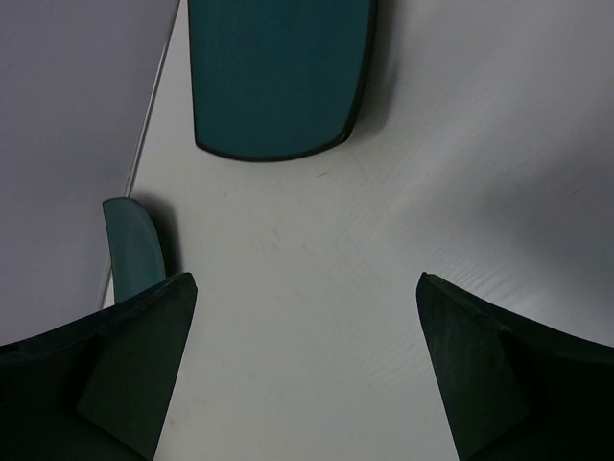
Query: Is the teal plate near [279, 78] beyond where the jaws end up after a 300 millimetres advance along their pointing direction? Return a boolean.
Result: false
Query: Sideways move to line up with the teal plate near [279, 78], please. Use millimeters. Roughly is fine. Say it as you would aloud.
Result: sixteen millimetres left
